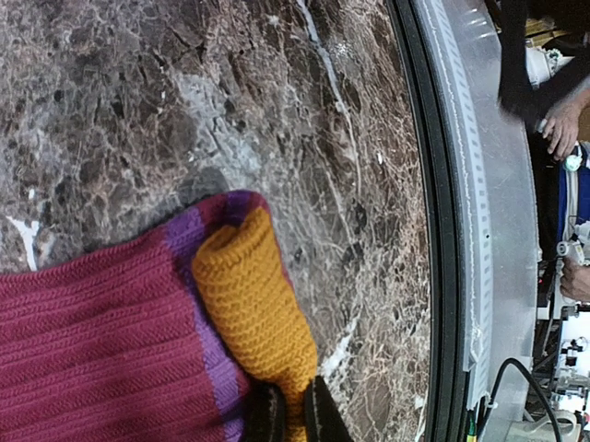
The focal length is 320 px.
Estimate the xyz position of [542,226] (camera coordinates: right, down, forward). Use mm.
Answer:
(693, 11, 666)

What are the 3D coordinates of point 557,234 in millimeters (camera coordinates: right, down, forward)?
(718, 32, 628)

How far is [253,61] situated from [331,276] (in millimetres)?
84

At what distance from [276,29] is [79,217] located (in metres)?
0.098

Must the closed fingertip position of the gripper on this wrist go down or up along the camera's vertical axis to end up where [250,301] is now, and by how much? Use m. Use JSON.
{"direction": "up", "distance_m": 0.035}

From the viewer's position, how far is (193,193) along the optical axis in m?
0.085

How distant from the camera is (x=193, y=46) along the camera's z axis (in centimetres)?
8.7

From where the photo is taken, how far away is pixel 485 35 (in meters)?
0.387

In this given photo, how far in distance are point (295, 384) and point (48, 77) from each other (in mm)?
106

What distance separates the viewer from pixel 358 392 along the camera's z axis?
12.4 cm

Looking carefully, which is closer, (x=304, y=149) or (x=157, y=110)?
(x=157, y=110)

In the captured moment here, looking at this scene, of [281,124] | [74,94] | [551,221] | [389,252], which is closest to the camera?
[74,94]

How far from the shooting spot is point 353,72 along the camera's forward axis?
13.7 cm

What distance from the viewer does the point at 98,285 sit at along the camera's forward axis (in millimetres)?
63

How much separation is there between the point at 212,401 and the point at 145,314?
3.0 centimetres

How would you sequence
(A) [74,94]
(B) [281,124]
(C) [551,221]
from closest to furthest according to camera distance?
(A) [74,94]
(B) [281,124]
(C) [551,221]

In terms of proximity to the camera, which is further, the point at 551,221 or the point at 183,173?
the point at 551,221

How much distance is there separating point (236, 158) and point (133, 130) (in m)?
0.033

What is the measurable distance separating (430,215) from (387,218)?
45 millimetres

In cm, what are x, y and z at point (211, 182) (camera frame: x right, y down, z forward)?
(-2.2, -1.1, 8.9)

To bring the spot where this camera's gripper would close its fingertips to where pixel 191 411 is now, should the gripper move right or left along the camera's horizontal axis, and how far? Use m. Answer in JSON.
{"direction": "left", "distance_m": 0.027}

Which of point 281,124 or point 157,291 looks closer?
point 157,291

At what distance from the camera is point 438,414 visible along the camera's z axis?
0.179 m

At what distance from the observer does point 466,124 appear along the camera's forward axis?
22.5 cm

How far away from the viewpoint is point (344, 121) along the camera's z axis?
12.8 cm

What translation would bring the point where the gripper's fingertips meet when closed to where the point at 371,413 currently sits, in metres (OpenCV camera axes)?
(0.038, 0.038, 0.037)

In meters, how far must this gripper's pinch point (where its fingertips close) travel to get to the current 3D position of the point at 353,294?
0.047
